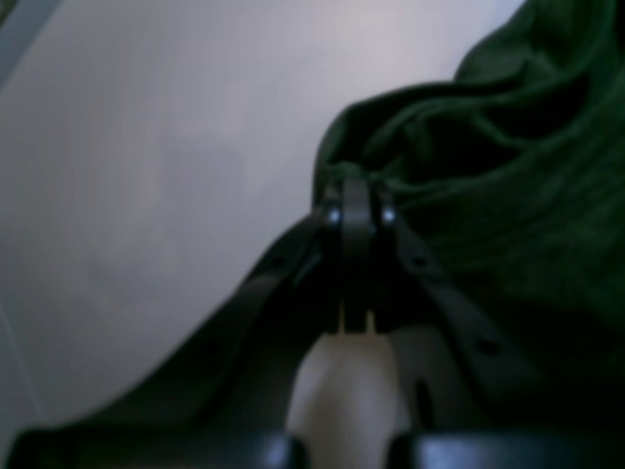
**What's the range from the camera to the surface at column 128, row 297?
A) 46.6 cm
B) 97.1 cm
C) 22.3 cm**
C) 22.3 cm

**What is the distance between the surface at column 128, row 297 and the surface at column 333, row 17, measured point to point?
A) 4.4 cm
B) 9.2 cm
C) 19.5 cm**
C) 19.5 cm

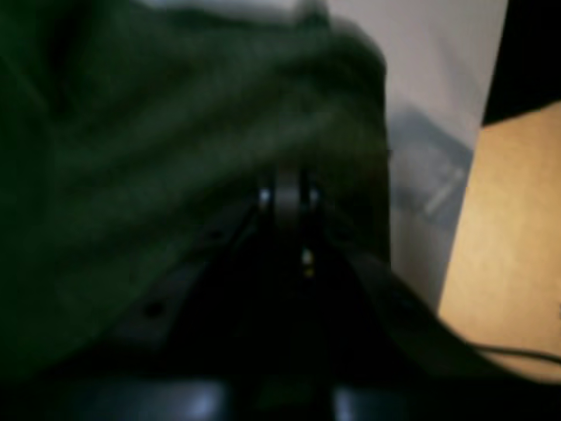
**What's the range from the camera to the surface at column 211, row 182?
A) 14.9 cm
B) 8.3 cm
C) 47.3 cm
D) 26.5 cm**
A) 14.9 cm

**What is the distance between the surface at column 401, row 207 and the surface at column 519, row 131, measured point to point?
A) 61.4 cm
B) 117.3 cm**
B) 117.3 cm

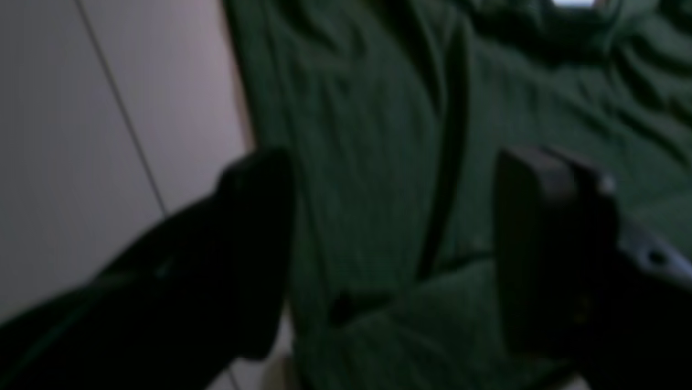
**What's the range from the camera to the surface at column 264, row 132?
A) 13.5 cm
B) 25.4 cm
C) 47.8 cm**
B) 25.4 cm

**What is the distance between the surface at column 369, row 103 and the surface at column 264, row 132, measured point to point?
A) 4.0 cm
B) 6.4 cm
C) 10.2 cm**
B) 6.4 cm

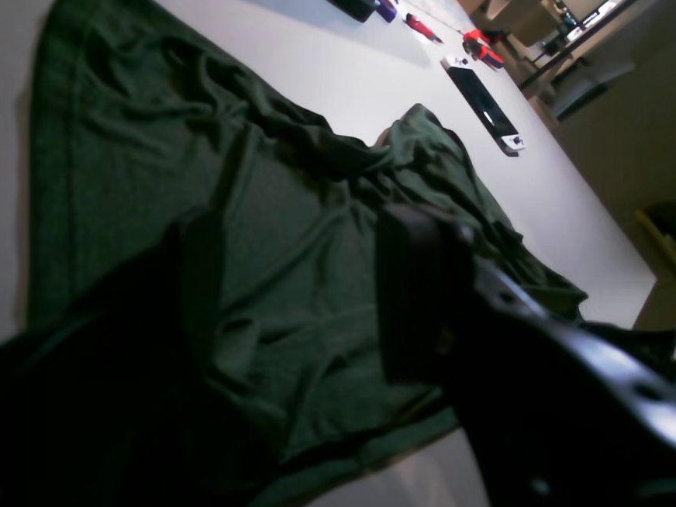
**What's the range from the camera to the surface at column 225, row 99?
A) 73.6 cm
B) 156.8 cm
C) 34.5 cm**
C) 34.5 cm

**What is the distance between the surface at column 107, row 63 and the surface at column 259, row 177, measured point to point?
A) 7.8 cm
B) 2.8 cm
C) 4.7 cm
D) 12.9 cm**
D) 12.9 cm

